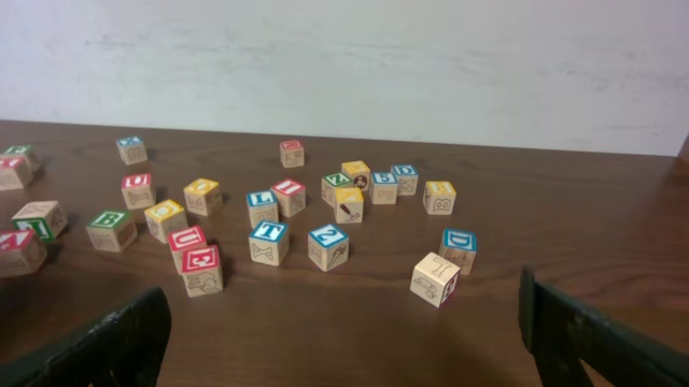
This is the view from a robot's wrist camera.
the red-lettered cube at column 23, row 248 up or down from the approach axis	down
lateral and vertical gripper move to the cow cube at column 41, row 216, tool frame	30cm left, 10cm down
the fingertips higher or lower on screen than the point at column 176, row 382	higher
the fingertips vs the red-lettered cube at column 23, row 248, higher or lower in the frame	lower
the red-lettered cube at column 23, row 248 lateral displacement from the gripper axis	29cm left
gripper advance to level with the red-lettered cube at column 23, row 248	19cm
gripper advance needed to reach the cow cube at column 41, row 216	23cm
